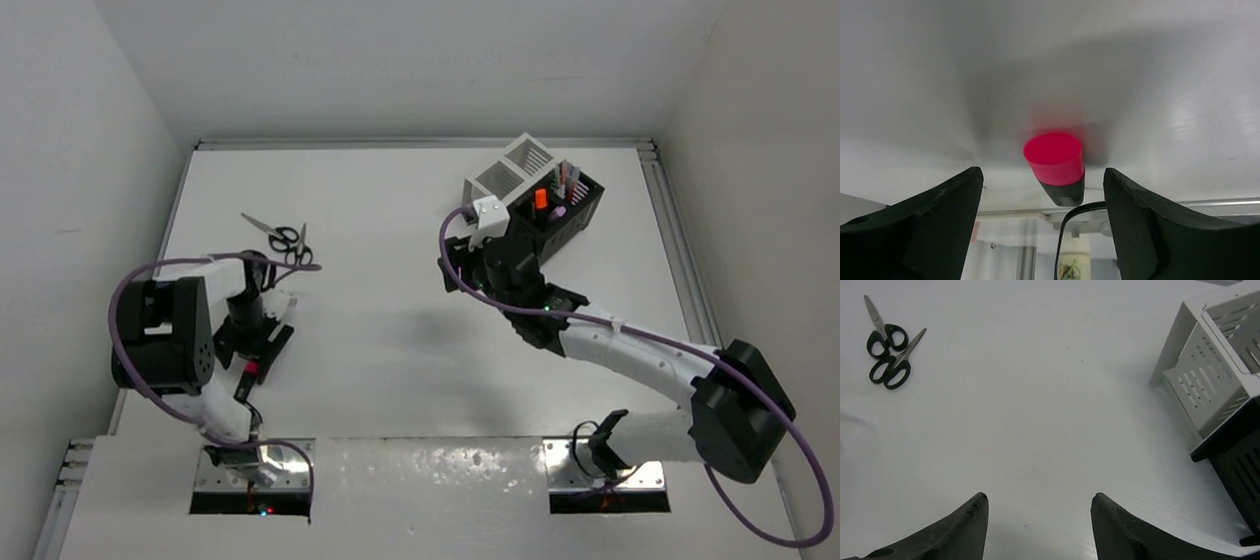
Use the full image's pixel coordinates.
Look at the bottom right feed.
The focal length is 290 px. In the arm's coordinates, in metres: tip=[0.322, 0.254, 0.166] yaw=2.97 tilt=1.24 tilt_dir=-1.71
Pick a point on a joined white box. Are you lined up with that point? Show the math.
Joined white box: pixel (1214, 373)
Going straight down, the gripper lands at: (1059, 539)
Error right in the image ≈ 0.153 m
Error up in the image ≈ 0.133 m
Image right, in the arm's axes = (cos(yaw), sin(yaw)) = (cos(2.97), sin(2.97)) = (-0.985, 0.171)
Image up, in the arm's axes = (-sin(yaw), cos(yaw)) = (-0.171, -0.985)
Move = error right · image right + error up · image up = 0.153 · (-0.985, 0.171) + 0.133 · (-0.171, -0.985) = (-0.173, -0.105) m
Target = tip + move = (0.322, 0.254) + (-0.173, -0.105) = (0.149, 0.149) m
Length of the move = √((-0.173)² + (-0.105)²) = 0.202 m
Lined up (within 0.02 m)? 0.202 ≥ 0.02, so no
